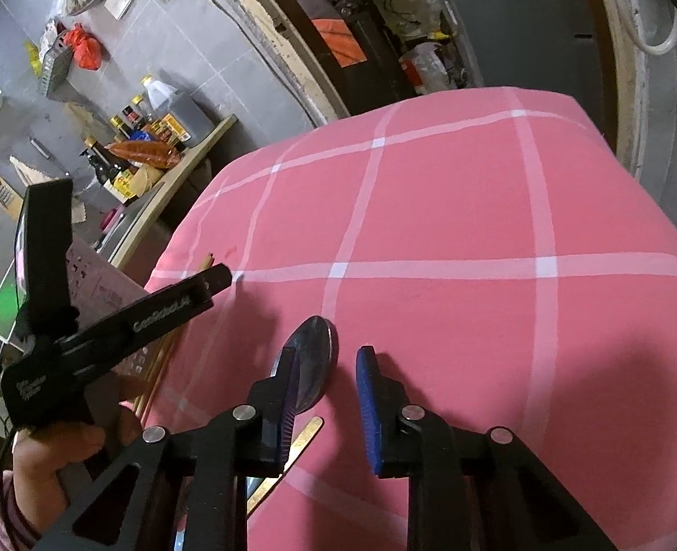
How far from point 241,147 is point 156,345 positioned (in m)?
0.703

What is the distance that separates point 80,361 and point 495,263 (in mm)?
176

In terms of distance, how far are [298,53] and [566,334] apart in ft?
2.226

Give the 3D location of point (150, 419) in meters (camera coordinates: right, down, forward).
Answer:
(-0.153, 0.118, 0.188)

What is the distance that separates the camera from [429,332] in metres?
0.117

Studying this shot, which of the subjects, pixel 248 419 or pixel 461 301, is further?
pixel 461 301

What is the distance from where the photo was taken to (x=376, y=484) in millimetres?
92

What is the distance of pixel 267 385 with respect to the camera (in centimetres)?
9.4

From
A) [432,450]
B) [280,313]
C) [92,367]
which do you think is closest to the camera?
[432,450]

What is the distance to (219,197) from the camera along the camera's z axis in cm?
31.0

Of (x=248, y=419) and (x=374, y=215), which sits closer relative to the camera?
(x=248, y=419)

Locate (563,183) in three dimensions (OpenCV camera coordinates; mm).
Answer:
(106, -43, 106)

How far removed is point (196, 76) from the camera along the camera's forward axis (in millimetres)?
575

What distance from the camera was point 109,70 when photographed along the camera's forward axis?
1.799 ft

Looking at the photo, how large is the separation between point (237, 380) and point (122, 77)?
0.980 meters

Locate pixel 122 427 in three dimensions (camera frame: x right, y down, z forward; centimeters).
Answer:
(-11.2, 7.9, 11.1)

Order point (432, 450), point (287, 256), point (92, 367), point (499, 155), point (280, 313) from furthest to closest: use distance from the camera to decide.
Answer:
1. point (287, 256)
2. point (280, 313)
3. point (499, 155)
4. point (92, 367)
5. point (432, 450)

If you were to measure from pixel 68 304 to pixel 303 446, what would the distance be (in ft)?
0.416

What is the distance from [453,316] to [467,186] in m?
0.070

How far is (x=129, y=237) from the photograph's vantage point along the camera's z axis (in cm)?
51.8

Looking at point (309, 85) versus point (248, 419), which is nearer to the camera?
point (248, 419)

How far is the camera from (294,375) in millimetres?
104

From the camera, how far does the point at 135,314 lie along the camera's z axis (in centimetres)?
10.8
